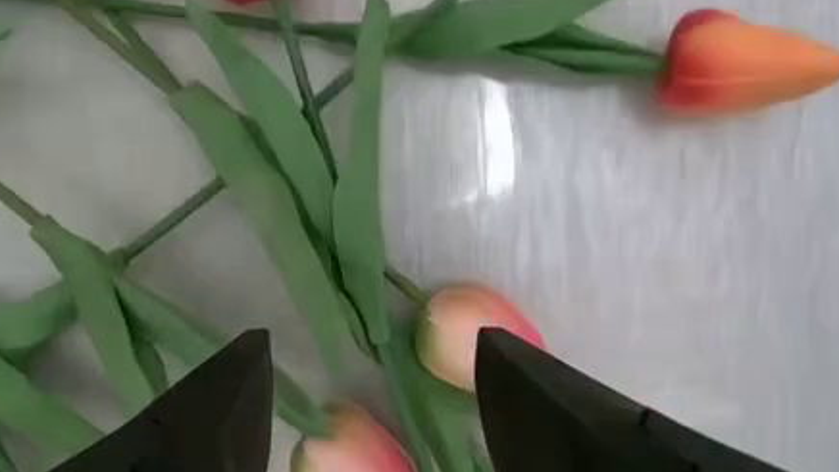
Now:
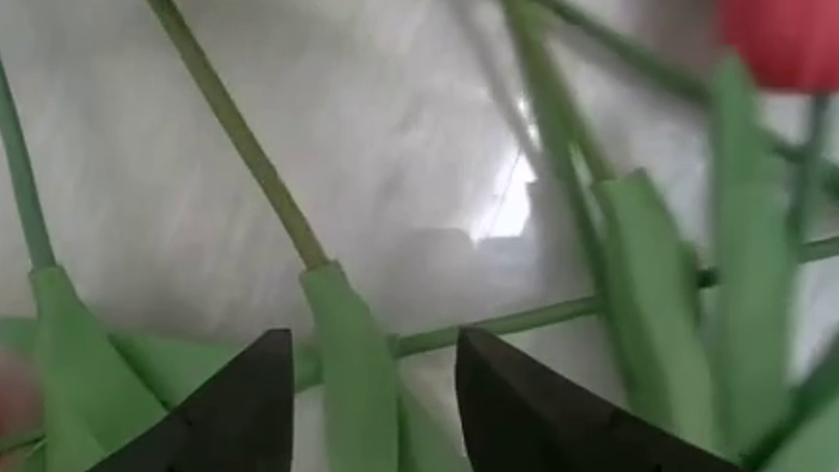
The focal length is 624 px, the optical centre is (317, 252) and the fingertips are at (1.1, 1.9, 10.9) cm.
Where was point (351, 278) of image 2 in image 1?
[61, 222]
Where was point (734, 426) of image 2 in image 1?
[306, 214]
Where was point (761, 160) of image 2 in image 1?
[242, 46]
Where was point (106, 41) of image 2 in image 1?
out of view
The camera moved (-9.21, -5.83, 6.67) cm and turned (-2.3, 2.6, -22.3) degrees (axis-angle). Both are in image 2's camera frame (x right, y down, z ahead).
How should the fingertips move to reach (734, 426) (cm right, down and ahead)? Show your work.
In image 1: (306, 214)
Lens distortion: small
Corrected for the turn = (306, 214) rotated by (2.3, -2.6, 22.3) degrees = (298, 183)
Shift in x = 298 - 734 = -436 px
Pixels from centre = 298 - 317 = -19 px
Depth = (focal length * move right - pixels from centre * move ahead) / shift = (624 * (-9.21) - (-19) * 6.67) / (-436) = (-5747.04 - (-126.73)) / (-436) = -5620.31 / (-436) = 12.9 cm
Right of the camera = (x - centre x) * depth / focal length = (734 - 317) * 12.9 / 624 = 8.6 cm
Down from the camera = (y - centre y) * depth / focal length = (426 - 252) * 12.9 / 624 = 3.6 cm
From the fingertips = (right, down, depth) - fingertips = (8.6, 3.6, 12.9) - (1.1, 1.9, 10.9) = (7.5, 1.7, 2.0) cm
Between the fingers? no
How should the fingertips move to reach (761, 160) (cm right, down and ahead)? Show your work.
In image 1: (242, 46)
Lens distortion: small
Corrected for the turn = (242, 46) rotated by (2.3, -2.6, 22.3) degrees = (303, -1)
Shift in x = 303 - 761 = -458 px
Pixels from centre = 303 - 317 = -14 px
Depth = (focal length * move right - pixels from centre * move ahead) / shift = (624 * (-9.21) - (-14) * 6.67) / (-458) = (-5747.04 - (-93.38)) / (-458) = -5653.66 / (-458) = 12.3 cm
Right of the camera = (x - centre x) * depth / focal length = (761 - 317) * 12.3 / 624 = 8.8 cm
Down from the camera = (y - centre y) * depth / focal length = (160 - 252) * 12.3 / 624 = -1.8 cm
From the fingertips = (right, down, depth) - fingertips = (8.8, -1.8, 12.3) - (1.1, 1.9, 10.9) = (7.7, -3.7, 1.4) cm
Between the fingers? no
